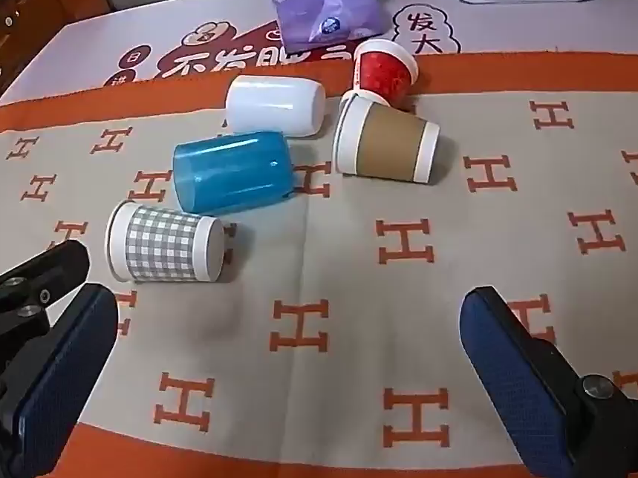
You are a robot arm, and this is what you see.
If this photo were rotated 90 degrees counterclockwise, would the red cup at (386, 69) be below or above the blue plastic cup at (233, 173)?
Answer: Above
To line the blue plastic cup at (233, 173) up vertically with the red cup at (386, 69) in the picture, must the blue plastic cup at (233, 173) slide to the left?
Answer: No
